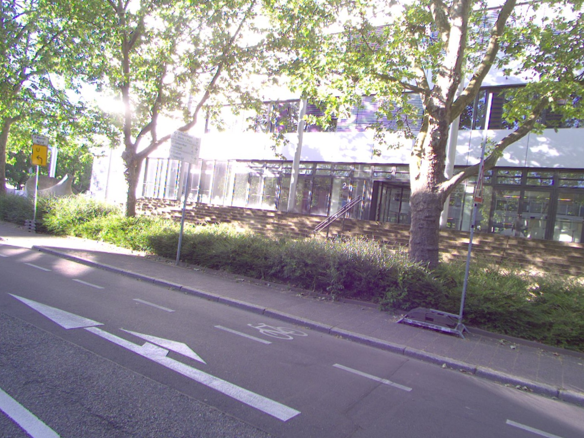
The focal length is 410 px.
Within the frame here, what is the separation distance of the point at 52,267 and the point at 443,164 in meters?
8.99

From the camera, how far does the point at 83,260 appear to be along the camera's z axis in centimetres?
1067

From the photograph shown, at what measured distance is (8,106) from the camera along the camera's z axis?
1952cm

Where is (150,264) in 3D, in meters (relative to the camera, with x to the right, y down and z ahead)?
(-3.81, 1.20, 11.02)

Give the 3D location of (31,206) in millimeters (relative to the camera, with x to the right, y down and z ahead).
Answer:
(-10110, -461, 15992)

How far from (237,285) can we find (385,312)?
347cm

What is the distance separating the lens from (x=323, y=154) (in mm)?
24114

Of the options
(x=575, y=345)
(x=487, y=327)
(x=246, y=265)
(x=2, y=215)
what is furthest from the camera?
(x=2, y=215)

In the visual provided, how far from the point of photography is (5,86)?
16.6 metres

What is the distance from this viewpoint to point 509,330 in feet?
23.3

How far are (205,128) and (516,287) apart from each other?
25.7 meters

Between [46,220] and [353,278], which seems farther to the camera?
[46,220]

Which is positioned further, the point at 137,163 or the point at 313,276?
the point at 137,163

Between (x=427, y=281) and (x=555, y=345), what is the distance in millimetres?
2308

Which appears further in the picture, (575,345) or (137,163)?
(137,163)

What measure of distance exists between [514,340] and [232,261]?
667 cm

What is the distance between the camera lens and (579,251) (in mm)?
13454

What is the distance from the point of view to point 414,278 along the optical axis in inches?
322

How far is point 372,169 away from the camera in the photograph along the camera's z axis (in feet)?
74.2

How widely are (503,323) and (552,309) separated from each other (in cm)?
119

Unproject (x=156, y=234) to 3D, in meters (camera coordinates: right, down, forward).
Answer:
(-4.21, 0.46, 12.66)

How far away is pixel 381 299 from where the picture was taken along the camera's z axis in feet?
26.9

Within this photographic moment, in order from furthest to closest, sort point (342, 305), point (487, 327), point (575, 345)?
point (342, 305)
point (487, 327)
point (575, 345)
